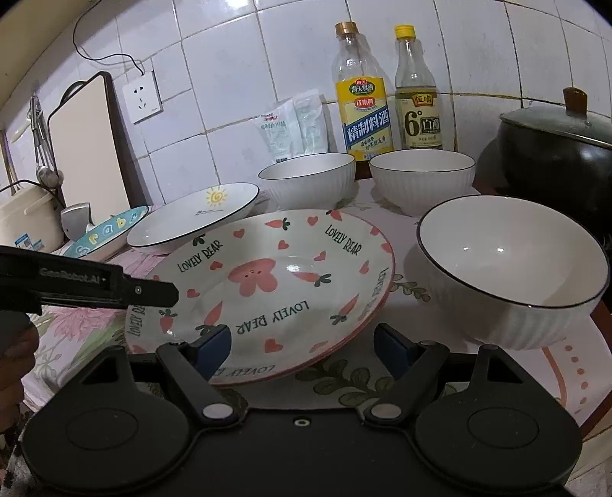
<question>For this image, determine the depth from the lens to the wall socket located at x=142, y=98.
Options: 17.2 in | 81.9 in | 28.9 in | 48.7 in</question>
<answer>17.2 in</answer>
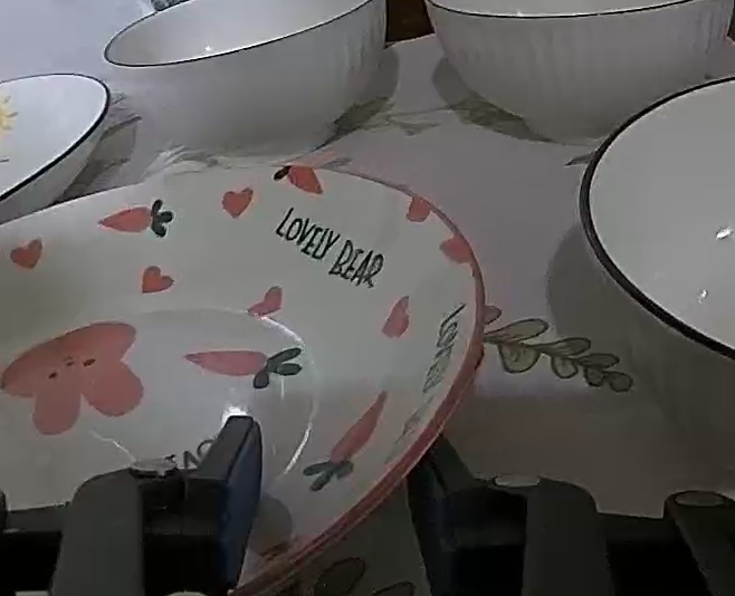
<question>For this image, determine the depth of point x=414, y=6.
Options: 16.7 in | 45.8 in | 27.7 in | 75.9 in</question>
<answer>16.7 in</answer>
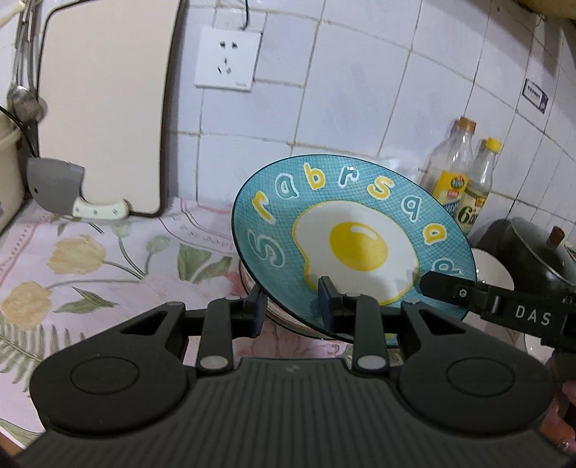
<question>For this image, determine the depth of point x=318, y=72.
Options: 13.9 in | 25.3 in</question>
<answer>13.9 in</answer>
